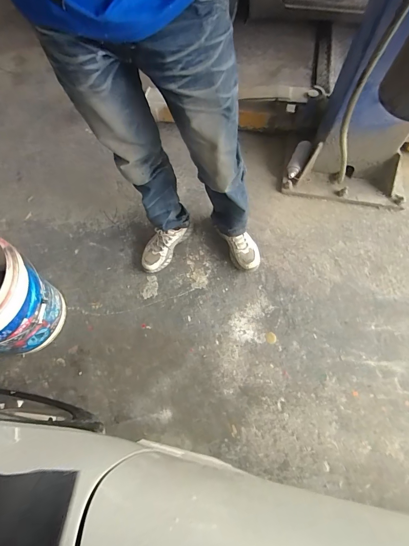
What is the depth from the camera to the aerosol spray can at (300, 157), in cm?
127.3
